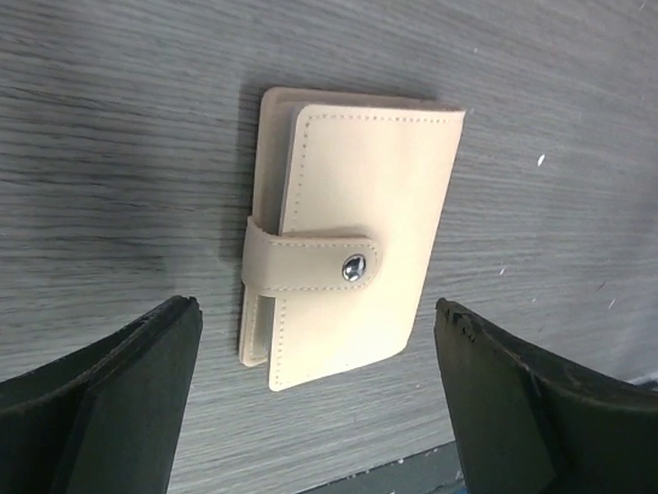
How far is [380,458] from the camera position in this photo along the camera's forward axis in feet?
0.899

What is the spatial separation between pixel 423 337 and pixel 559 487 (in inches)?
6.85

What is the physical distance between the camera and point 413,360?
0.249 meters

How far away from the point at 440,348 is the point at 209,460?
120 mm

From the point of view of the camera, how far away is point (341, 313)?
0.581 feet

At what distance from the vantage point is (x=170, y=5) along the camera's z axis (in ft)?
0.403

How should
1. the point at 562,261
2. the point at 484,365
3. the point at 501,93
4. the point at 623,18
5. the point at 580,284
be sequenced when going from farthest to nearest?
1. the point at 580,284
2. the point at 562,261
3. the point at 623,18
4. the point at 501,93
5. the point at 484,365

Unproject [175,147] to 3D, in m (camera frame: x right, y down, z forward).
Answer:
(-0.045, -0.029, 0.139)

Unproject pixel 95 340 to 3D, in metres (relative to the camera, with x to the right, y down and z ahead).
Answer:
(-0.075, 0.030, 0.150)

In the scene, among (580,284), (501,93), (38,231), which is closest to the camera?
(38,231)

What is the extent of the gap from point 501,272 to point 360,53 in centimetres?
15.2

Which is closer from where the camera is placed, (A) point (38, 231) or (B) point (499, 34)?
(A) point (38, 231)

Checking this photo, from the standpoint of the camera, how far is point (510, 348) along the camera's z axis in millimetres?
100

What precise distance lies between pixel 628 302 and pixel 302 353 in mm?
318

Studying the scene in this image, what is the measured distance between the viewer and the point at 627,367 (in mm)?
442

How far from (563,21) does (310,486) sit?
253mm

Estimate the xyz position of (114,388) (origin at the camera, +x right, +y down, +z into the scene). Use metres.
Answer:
(-0.040, 0.026, 0.087)

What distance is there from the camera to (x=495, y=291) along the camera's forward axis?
26.3cm

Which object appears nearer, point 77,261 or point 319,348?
point 77,261

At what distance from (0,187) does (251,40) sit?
78 millimetres

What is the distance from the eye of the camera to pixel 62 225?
131mm

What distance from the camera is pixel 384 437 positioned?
0.873ft

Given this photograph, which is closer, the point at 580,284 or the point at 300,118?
the point at 300,118
